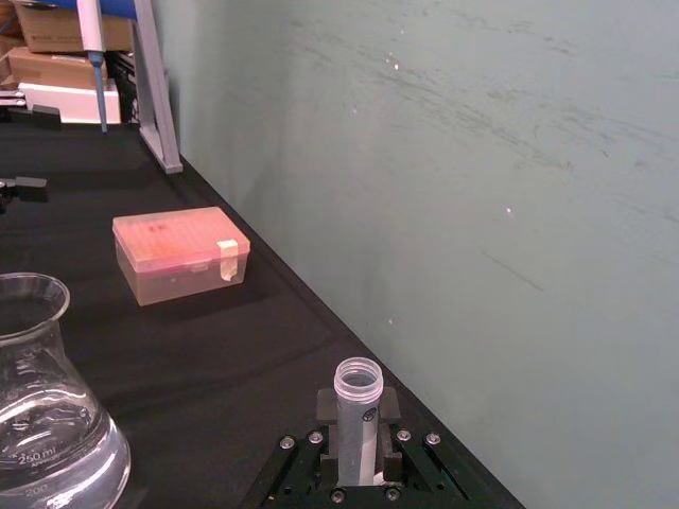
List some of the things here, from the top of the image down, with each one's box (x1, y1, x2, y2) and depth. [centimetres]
1. cardboard box: [14, 0, 132, 53]; 151.5 cm
2. white blue pipette: [77, 0, 107, 133]; 50.8 cm
3. cardboard box: [7, 47, 95, 88]; 149.0 cm
4. pink plastic box: [112, 207, 250, 305]; 39.5 cm
5. glass erlenmeyer flask: [0, 274, 130, 509]; 21.4 cm

